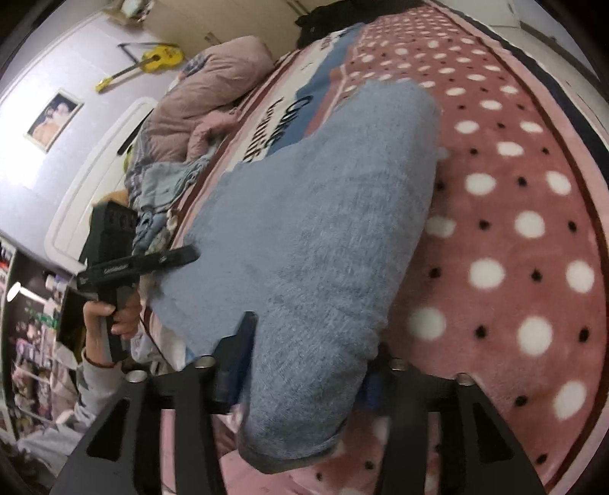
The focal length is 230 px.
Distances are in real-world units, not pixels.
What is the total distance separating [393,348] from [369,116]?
0.12 metres

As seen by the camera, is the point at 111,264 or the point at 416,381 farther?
the point at 111,264

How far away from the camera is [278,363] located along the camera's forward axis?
79 millimetres

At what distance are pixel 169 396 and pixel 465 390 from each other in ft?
0.34

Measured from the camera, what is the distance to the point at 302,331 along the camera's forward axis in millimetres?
79

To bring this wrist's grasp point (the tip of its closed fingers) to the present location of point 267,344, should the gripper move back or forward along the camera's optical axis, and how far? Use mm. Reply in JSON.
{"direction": "back", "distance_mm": 44}

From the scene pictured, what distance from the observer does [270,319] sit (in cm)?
8.9

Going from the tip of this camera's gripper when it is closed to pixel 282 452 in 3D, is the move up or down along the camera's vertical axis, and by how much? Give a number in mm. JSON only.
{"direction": "down", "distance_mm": 42}

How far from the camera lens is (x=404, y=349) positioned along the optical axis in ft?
0.34

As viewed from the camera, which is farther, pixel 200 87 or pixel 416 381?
pixel 200 87

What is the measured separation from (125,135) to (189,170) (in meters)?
1.42

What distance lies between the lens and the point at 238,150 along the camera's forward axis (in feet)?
1.44

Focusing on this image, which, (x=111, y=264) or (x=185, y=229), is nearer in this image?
(x=111, y=264)

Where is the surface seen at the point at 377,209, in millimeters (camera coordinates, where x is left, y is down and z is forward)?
(-28, -18, 81)

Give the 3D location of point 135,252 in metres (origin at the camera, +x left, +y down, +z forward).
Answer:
(0.337, -0.012, 0.400)

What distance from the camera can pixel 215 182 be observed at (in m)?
0.43

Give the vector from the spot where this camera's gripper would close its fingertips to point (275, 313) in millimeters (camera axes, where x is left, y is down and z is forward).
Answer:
(10, -16, -41)

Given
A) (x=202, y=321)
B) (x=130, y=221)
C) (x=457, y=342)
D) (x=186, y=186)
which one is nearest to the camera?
(x=457, y=342)

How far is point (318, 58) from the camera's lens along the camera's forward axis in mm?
487

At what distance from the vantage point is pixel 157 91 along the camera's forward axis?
4.762 ft

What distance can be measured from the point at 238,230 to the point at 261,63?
955mm

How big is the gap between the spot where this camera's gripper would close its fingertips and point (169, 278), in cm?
19.8

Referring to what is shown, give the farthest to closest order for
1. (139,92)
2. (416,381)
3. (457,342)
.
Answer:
(139,92) → (457,342) → (416,381)

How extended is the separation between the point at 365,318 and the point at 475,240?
0.267 feet

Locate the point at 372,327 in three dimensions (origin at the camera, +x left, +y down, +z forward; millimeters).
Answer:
(-26, 24, 78)

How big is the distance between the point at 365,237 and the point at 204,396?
78mm

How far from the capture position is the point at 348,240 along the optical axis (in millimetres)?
82
